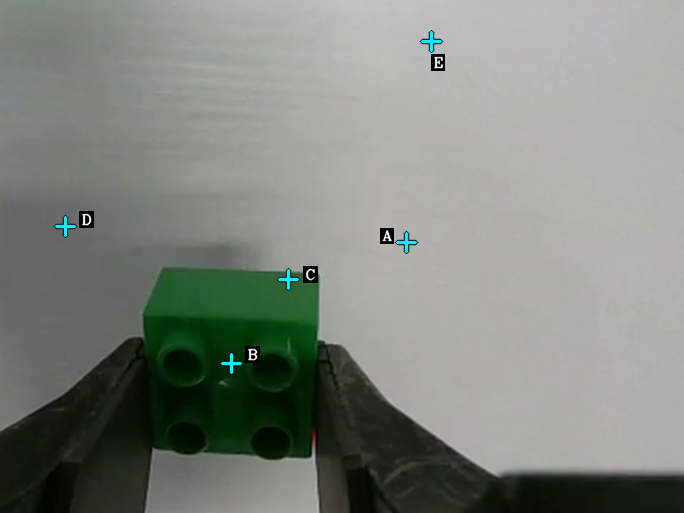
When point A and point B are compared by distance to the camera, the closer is point B.
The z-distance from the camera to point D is 152 mm.
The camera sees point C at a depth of 140 mm.
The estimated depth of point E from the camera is 163 mm.
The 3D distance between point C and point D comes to 53 mm.
